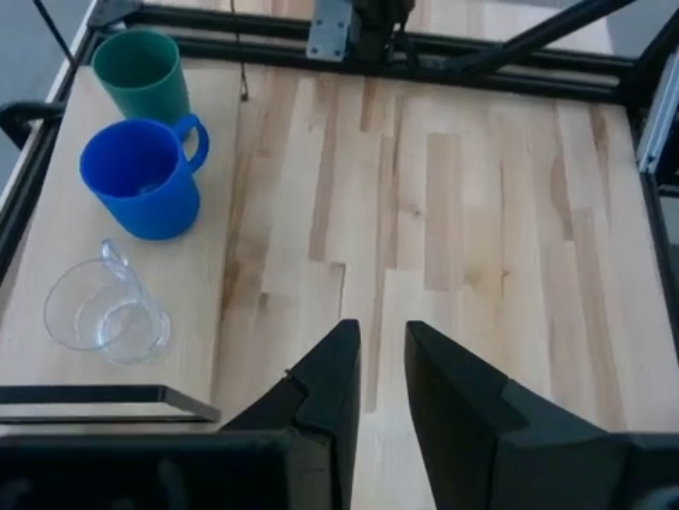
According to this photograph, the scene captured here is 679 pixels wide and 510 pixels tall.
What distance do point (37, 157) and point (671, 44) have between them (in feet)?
2.52

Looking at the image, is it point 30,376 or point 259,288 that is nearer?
point 30,376

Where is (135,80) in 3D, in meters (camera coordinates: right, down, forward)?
(-0.210, -0.179, 0.470)

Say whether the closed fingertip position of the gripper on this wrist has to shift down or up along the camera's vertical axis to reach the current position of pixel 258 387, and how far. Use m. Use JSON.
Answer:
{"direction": "down", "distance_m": 0.110}

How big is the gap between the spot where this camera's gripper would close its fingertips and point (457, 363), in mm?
31

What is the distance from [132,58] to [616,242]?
570 mm

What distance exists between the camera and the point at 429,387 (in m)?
0.08

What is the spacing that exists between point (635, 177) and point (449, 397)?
0.63 metres

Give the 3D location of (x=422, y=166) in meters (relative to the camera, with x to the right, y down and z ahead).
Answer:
(0.103, -0.110, 0.571)

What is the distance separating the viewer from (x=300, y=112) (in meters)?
0.60

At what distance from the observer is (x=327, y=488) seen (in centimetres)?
5.3

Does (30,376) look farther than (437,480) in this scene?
Yes

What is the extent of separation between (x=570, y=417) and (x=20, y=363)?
47.3 centimetres

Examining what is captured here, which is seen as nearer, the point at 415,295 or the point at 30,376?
the point at 30,376

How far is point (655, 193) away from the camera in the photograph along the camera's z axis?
0.57 metres

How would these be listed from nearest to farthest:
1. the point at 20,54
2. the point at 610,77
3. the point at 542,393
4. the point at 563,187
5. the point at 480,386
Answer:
the point at 480,386 → the point at 542,393 → the point at 563,187 → the point at 610,77 → the point at 20,54

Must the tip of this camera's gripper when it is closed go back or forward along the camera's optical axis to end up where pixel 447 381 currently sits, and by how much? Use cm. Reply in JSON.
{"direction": "back", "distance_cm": 3.6}

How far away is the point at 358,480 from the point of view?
419 mm

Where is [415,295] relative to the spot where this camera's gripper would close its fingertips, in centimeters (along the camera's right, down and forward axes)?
(7.2, 2.4, 39.0)

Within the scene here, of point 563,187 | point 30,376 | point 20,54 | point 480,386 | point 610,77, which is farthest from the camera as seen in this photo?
point 20,54

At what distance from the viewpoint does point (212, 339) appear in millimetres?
423

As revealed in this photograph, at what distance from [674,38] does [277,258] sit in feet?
1.75

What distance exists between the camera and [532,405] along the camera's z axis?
64mm

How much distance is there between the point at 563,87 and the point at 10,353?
0.71 meters

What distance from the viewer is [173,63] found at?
461 millimetres

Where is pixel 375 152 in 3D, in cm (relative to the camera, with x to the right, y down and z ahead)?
(4.5, -12.9, 57.7)

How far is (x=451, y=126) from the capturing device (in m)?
0.60
